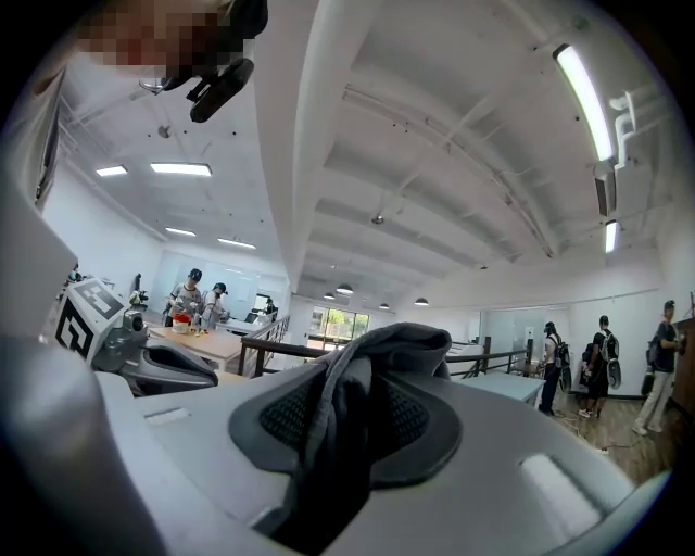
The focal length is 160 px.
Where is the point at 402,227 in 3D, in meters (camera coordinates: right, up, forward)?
(1.360, 1.360, 3.895)

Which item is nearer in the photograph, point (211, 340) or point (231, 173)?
point (211, 340)

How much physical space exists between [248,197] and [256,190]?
43.7 cm

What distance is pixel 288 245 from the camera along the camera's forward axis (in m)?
2.229

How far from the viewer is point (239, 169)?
252.2 cm

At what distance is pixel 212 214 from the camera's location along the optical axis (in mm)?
4169

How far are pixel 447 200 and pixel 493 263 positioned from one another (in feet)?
10.730

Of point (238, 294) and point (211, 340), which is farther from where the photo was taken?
point (238, 294)

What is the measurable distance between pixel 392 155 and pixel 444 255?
11.424 feet

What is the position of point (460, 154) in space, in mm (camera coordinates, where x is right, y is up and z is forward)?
(1421, 1601, 1520)

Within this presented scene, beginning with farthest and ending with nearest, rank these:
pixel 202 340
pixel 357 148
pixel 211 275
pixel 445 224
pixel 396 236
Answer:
1. pixel 211 275
2. pixel 396 236
3. pixel 445 224
4. pixel 357 148
5. pixel 202 340

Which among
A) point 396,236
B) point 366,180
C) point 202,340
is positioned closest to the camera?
point 202,340

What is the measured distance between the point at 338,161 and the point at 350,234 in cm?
242.0

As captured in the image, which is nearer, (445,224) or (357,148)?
(357,148)

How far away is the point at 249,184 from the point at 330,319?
5.021 metres

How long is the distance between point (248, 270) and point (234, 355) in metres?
4.745

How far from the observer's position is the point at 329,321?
6.139 m

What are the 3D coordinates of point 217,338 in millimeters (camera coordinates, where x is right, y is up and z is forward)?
(-1610, -698, 1666)

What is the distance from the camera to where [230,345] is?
1.559 m

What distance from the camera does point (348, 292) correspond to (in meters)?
5.049

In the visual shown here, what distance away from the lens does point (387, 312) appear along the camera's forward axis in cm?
638.0

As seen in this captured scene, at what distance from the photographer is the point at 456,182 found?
214.0 centimetres

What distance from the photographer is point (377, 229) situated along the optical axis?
12.812 ft
